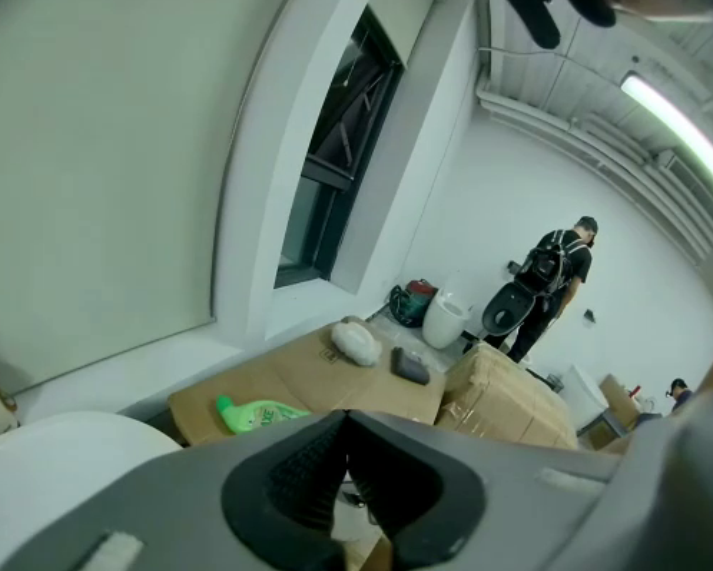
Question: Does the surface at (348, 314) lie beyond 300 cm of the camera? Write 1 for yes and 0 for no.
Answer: 0

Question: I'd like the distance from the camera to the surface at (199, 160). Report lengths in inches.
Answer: 18.3 in

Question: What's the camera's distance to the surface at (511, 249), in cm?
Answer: 215.2 cm

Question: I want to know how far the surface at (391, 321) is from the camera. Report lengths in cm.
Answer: 232.9 cm

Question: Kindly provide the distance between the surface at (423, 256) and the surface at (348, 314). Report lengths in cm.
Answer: 149.3 cm

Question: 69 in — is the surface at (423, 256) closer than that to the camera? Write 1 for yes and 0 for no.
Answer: 0

